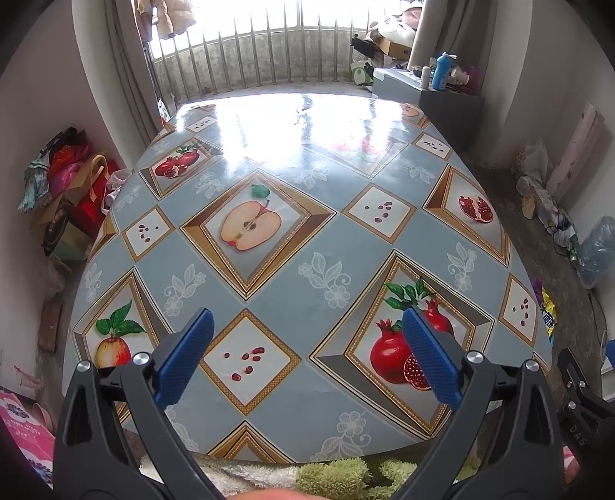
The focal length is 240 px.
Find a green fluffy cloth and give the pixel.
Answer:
(331, 477)

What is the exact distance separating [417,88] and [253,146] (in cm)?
84.8

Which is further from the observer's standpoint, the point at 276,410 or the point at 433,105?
the point at 433,105

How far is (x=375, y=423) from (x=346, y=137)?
0.381 m

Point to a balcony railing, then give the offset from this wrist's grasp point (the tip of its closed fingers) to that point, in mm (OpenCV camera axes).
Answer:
[250, 57], offset (-552, -1767, 1501)

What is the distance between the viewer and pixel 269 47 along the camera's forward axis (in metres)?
1.571

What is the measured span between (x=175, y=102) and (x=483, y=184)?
105.92 inches

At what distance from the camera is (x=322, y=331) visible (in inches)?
7.37

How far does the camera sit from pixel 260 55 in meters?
1.626

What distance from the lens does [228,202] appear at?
276 mm

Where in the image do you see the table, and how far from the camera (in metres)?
(292, 292), 0.208 metres

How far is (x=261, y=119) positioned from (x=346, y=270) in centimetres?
34.9

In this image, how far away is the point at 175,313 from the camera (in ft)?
0.646

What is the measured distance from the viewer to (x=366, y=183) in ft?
0.943

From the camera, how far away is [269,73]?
1.798m

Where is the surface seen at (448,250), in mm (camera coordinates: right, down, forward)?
(152, 6, 227)

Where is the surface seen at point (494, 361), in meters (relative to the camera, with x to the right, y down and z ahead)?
(0.175, 0.110, 0.152)

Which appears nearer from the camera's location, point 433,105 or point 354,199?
point 354,199

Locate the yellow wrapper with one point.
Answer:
[547,307]

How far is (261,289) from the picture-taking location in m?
0.210
